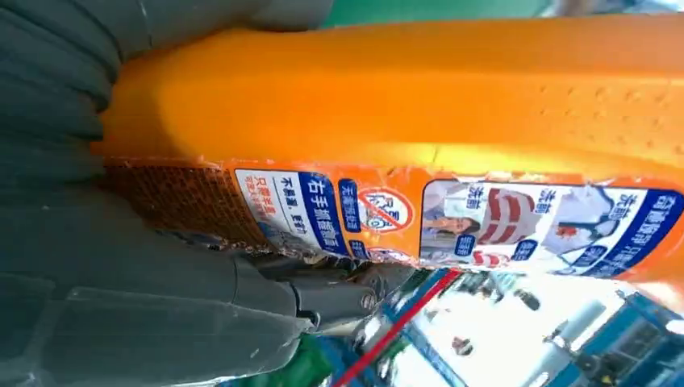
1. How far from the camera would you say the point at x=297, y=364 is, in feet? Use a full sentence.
The distance between the lens and the point at x=297, y=364 is 7.3ft.
